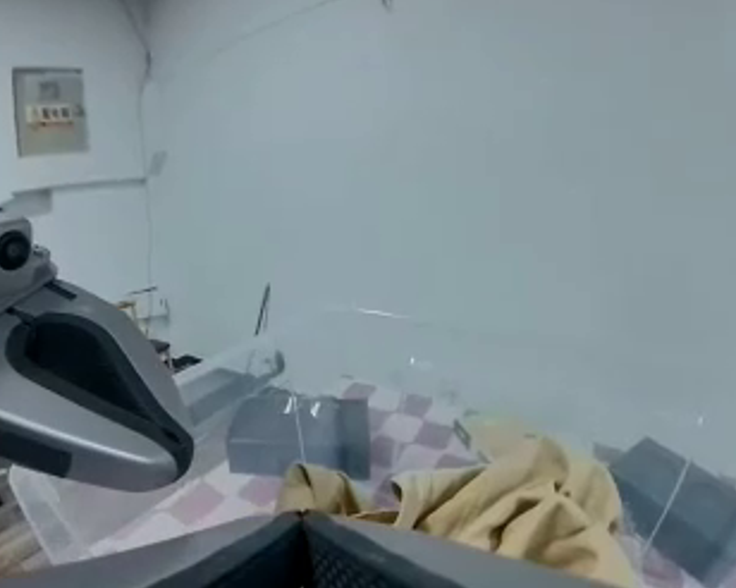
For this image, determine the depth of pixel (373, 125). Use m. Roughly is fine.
1.5

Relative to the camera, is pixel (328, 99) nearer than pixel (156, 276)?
yep

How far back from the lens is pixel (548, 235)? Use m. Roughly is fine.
1.3

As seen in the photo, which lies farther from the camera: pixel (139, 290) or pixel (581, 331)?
pixel (139, 290)

